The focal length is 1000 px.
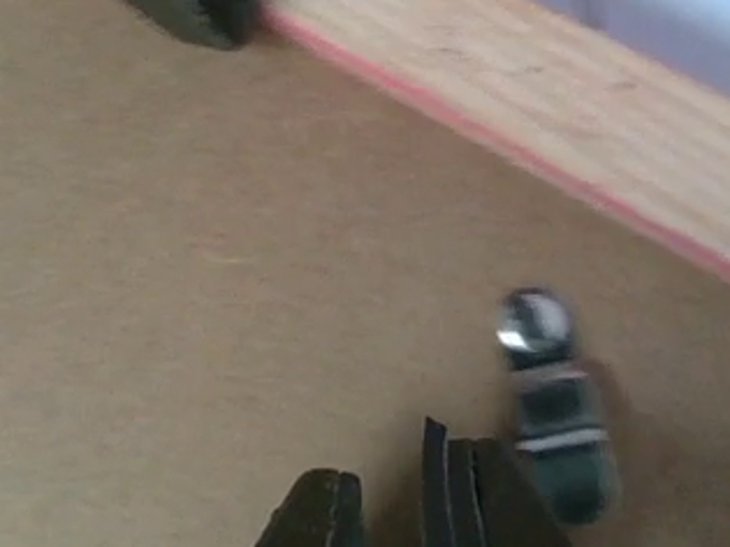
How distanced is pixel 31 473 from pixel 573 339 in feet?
0.20

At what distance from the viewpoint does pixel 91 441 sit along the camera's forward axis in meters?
0.11

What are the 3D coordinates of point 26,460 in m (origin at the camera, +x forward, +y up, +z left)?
(0.113, -0.020, 0.038)

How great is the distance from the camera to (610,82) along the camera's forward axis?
0.10 meters

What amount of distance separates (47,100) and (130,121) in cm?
1.2

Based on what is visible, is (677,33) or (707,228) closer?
(707,228)

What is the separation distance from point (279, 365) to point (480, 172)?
0.099 ft

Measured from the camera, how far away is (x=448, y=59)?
101mm

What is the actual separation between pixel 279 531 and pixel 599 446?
0.04 m

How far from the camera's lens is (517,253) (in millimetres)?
106

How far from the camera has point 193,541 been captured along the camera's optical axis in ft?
0.36

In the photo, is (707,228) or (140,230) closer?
(707,228)

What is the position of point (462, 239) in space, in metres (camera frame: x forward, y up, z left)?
(0.107, 0.004, -0.010)

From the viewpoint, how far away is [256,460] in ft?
0.36

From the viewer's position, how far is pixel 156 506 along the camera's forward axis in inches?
4.32

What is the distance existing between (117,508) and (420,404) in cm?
3.5

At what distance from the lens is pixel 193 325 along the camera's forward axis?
0.11 meters

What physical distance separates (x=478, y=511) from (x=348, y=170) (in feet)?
0.15

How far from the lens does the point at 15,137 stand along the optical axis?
0.12 meters

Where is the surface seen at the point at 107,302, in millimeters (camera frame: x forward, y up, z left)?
(114, -3, 29)

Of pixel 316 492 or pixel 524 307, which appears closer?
pixel 316 492
